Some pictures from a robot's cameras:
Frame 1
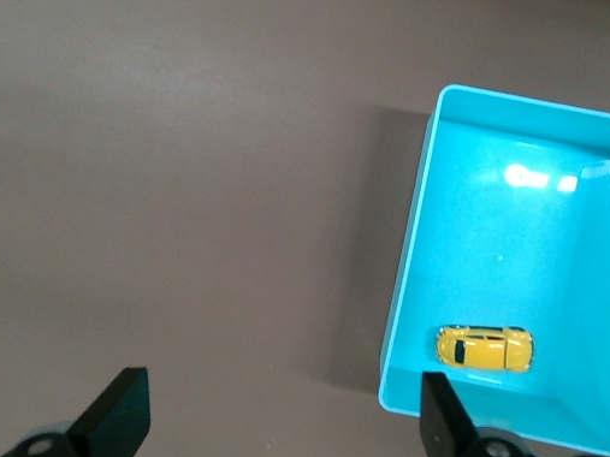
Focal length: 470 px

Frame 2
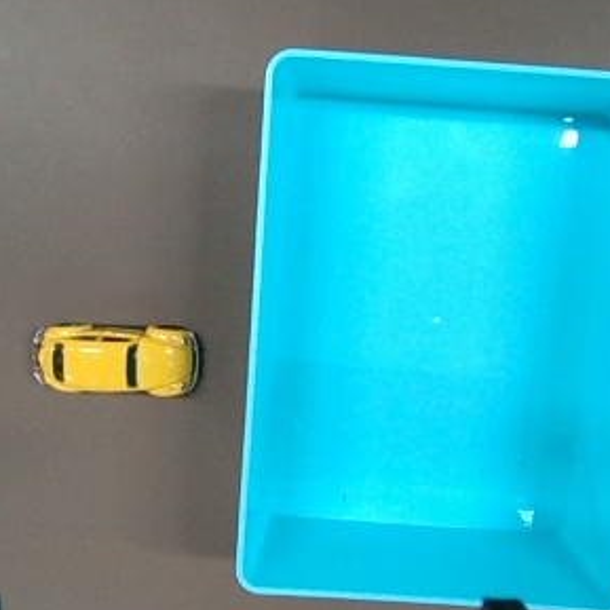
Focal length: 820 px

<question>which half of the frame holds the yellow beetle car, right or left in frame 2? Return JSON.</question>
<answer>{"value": "left"}</answer>
